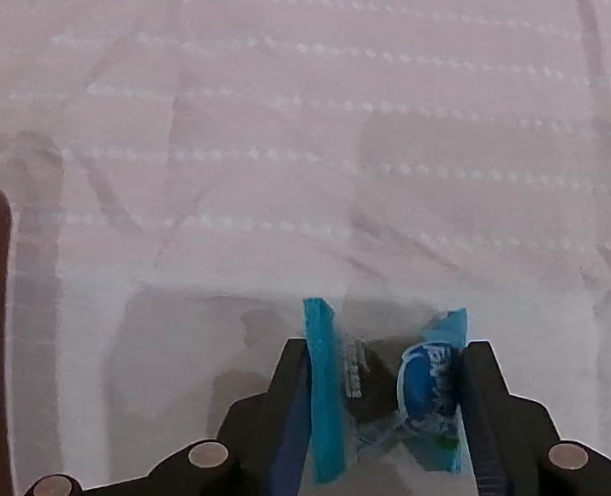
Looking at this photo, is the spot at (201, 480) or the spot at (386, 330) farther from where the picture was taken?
spot at (386, 330)

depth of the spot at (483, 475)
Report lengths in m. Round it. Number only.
0.09

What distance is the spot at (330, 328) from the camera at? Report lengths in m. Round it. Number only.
0.13

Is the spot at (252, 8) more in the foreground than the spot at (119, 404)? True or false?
false

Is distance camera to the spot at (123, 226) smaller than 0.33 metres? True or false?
true

